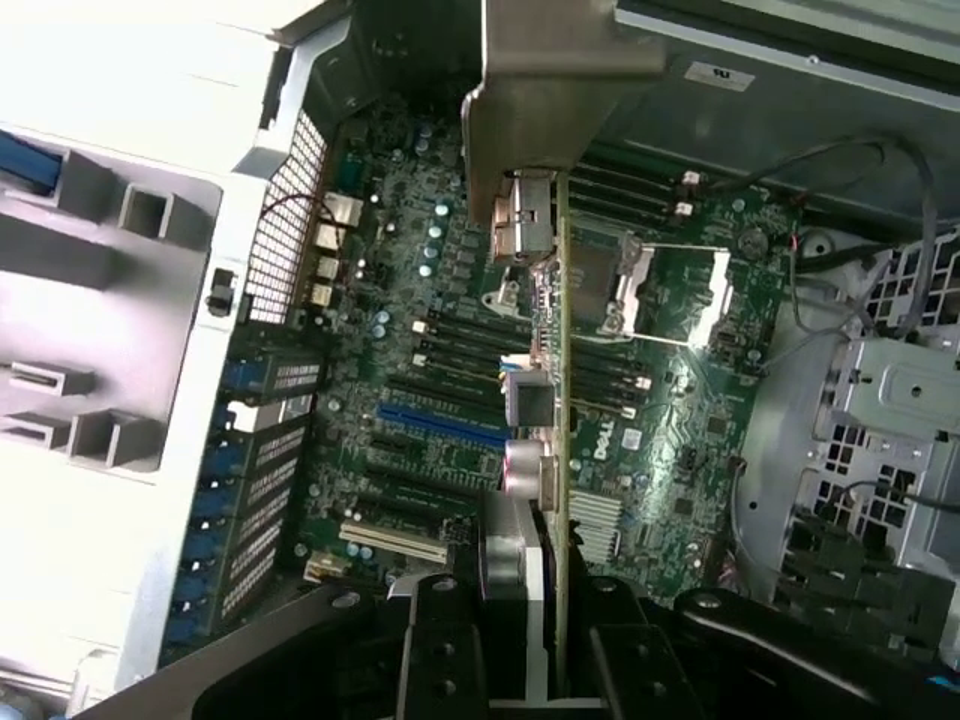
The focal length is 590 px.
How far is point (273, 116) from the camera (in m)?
0.258
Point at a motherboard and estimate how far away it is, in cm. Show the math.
Position in the image: (675, 276)
Edge pixels: (310, 328), (751, 410)
Size in pixels = sqrt((751 - 310)^2 + (410 - 328)^2) = 449 px
Actual size: about 30.1 cm
Distance = focal length * actual size / size in pixels = 590 * 30.1 / 449 = 39.6 cm
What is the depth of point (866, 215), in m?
0.402
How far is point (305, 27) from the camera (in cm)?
25.1
